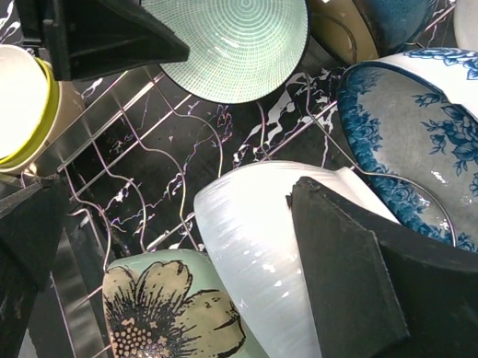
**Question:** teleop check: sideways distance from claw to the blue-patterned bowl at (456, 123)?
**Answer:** right 142 mm

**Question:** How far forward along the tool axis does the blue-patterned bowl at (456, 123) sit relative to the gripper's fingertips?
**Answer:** 54 mm

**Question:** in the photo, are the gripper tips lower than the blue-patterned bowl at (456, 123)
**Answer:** yes

